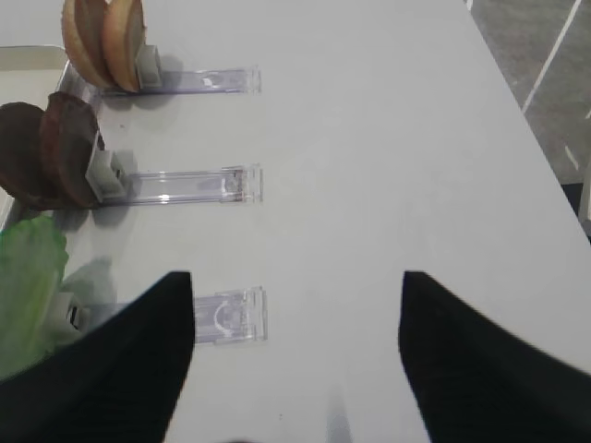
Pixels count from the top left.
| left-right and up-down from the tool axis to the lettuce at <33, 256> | Left 16.4 centimeters / down 6.5 centimeters |
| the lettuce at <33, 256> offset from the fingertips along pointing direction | 14.9 centimeters |
